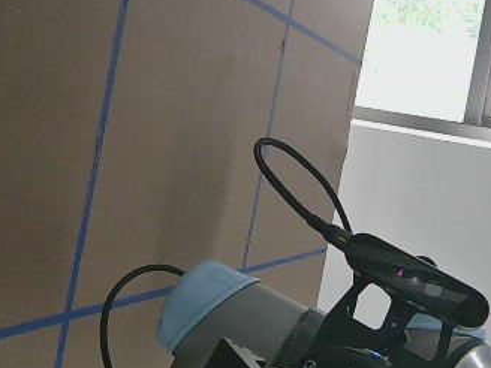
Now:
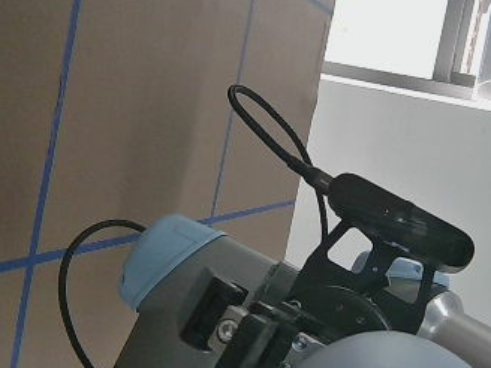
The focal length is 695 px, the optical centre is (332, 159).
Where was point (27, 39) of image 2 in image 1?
[66, 103]
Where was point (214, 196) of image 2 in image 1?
[247, 241]
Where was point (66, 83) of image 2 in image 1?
[102, 143]
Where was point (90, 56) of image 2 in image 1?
[125, 116]
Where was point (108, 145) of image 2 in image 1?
[142, 201]
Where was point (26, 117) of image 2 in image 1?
[64, 177]
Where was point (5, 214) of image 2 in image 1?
[43, 272]
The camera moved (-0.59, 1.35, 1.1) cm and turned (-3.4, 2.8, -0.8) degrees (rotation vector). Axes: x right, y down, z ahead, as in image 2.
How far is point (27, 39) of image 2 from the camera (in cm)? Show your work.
In image 1: (66, 103)
Lens distortion: small
With the camera's turn undone = (66, 103) rotated by (3.4, -2.8, 0.8) degrees = (25, 56)
Parallax in y = 56 − 39 = 17 px
Pixels from centre = 56 − 159 = -103 px
Depth = (focal length × move down − pixels from centre × move ahead) / parallax = (695 × 1.35 − (-103) × 1.1) / 17 = (938.25 − (-113.3)) / 17 = 1051.55 / 17 = 61.9 cm
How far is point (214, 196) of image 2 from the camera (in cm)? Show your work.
In image 1: (247, 241)
Lens distortion: small
With the camera's turn undone = (247, 241) rotated by (3.4, -2.8, 0.8) degrees = (212, 198)
Parallax in x = 212 − 214 = -2 px, too small to triangulate
Depth by eye ≈ 107.0 cm
